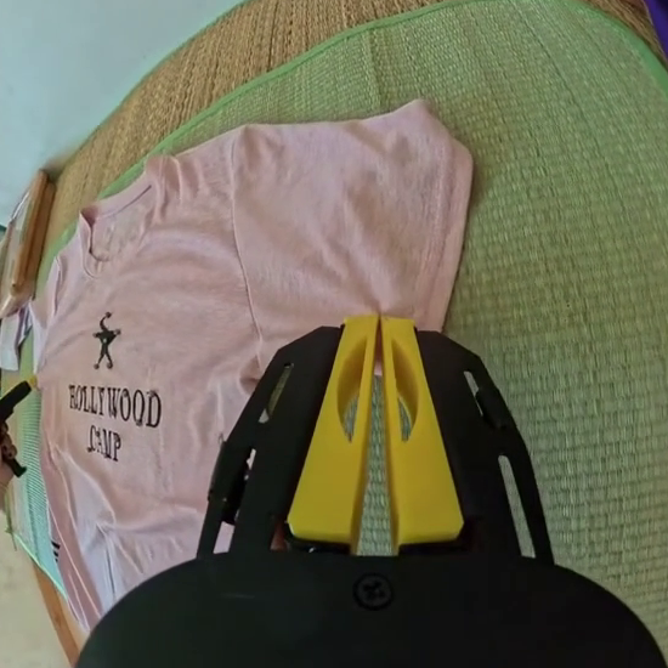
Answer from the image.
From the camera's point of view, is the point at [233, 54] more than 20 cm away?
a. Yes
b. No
a
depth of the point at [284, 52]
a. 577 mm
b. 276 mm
b
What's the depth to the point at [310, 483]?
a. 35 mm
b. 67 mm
b
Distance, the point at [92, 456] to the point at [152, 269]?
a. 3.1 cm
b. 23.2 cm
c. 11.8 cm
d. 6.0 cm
b
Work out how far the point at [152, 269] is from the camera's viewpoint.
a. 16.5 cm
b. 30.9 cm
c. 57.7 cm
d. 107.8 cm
b
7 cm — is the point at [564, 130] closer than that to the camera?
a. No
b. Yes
a
